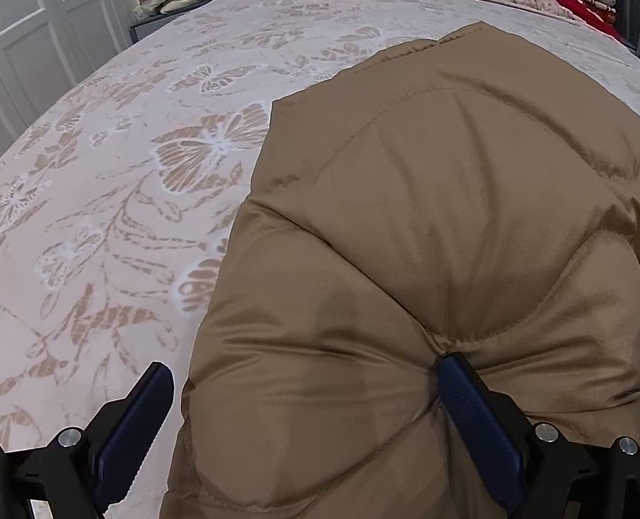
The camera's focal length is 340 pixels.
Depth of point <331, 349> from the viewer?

101 millimeters.

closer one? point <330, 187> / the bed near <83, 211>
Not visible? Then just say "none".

Point <330, 187>.

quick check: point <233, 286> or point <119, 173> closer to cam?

Point <233, 286>.

